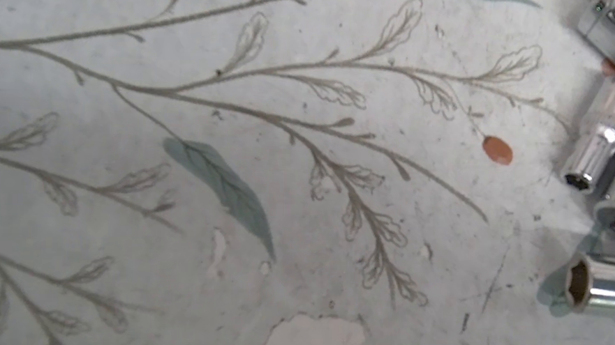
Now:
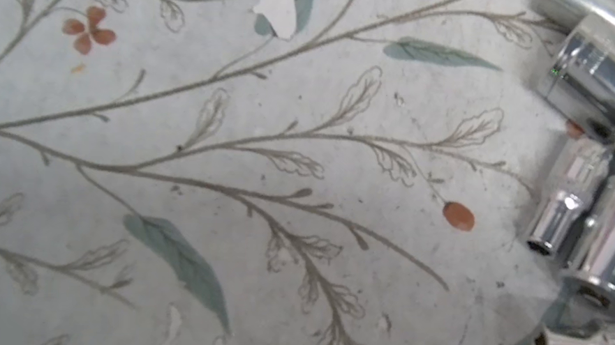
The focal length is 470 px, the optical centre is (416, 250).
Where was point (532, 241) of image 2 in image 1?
[571, 174]
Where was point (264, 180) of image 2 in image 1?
[305, 109]
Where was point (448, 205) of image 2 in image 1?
[487, 140]
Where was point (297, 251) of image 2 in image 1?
[340, 179]
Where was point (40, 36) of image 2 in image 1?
out of view
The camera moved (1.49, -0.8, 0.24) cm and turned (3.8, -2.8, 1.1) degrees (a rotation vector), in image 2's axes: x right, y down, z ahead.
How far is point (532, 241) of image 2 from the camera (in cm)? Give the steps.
In image 1: (571, 174)
Lens distortion: small
Corrected for the turn = (571, 174) rotated by (-3.8, 2.8, -1.1) degrees = (594, 201)
Disparity in x = 594 - 532 = 62 px
Pixels from centre = 594 - 416 = 178 px
Depth = (focal length · move right - pixels from centre · move ahead) / disparity = (470 · 1.49 - 178 · 0.24) / 62 = (700.3 - 42.72) / 62 = 657.58 / 62 = 10.6 cm
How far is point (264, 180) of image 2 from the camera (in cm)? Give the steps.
In image 1: (305, 109)
Lens distortion: small, but non-square pixels can throw off triangulation
Estimated depth ≈ 11.2 cm
